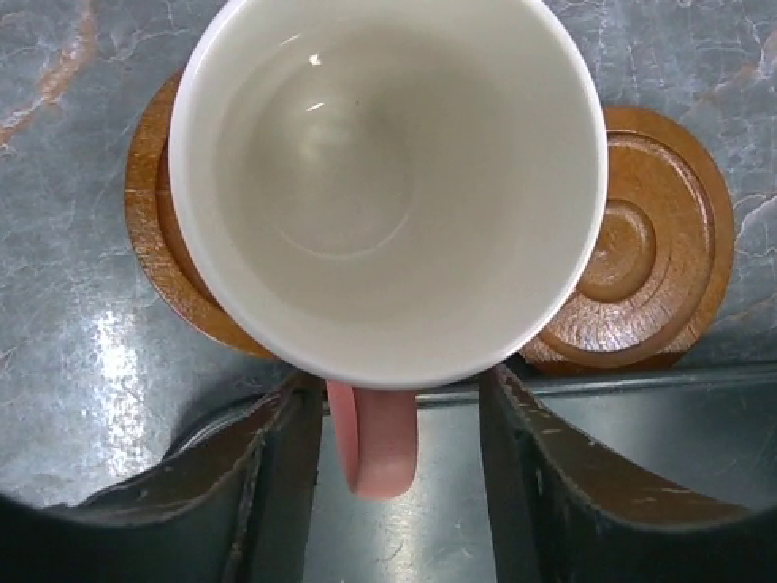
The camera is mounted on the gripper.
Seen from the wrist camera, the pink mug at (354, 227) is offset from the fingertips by 0.015 m to the left.
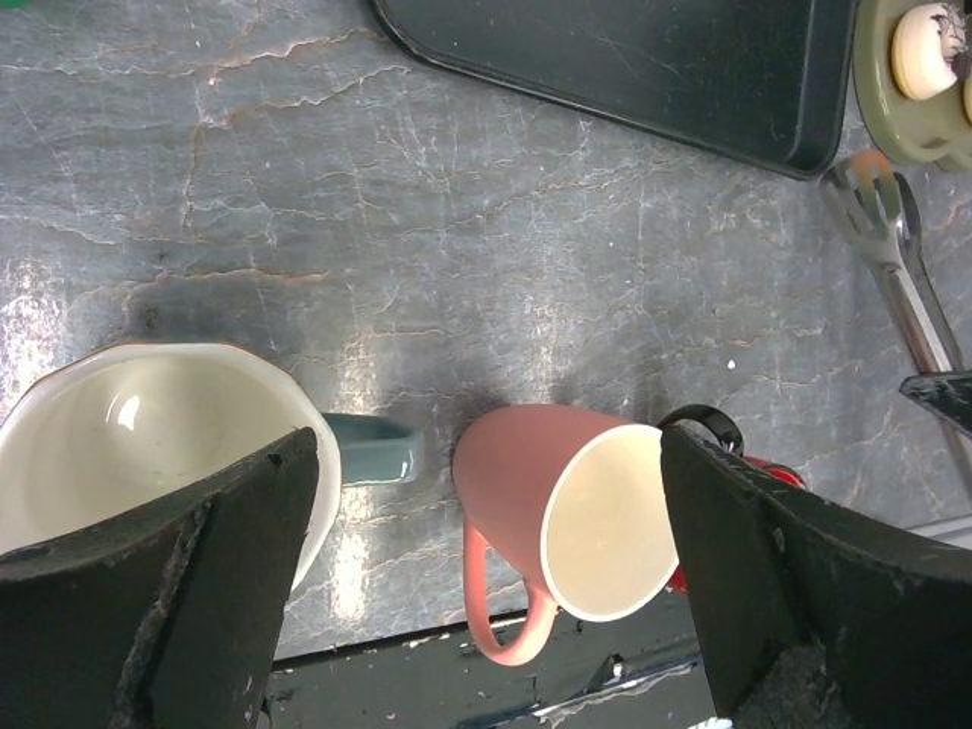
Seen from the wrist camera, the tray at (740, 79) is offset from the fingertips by 0.165 m to the right.
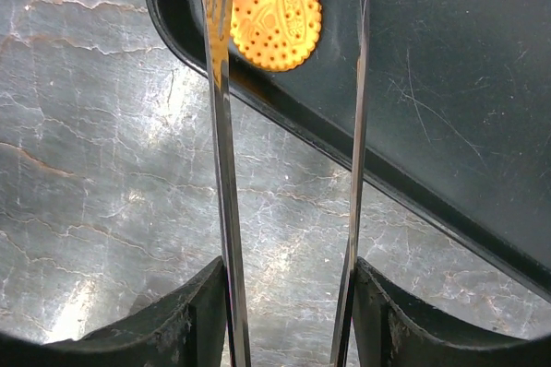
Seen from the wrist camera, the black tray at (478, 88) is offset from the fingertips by 0.110 m to the right.
